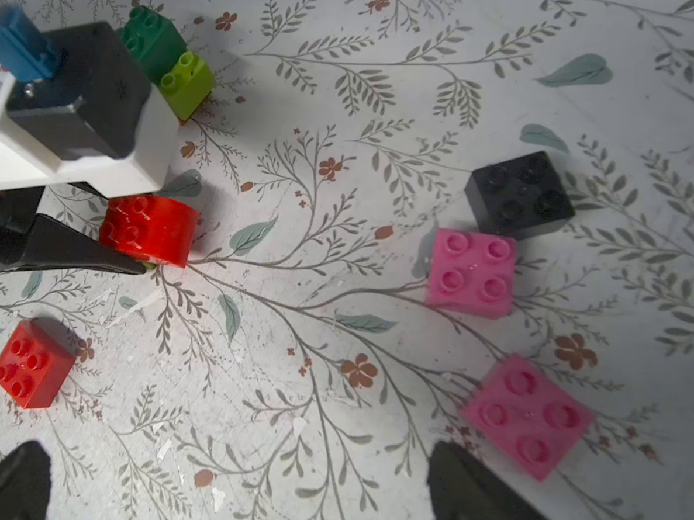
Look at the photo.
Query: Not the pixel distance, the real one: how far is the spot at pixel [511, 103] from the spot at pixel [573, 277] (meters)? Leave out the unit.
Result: 0.090
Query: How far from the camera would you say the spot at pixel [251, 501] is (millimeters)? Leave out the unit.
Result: 189
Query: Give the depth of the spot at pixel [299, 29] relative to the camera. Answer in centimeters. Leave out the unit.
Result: 26.3
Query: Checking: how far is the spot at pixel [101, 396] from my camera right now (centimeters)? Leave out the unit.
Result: 20.5
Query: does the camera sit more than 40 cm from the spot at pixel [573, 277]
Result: no
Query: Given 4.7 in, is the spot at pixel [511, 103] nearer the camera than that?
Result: no
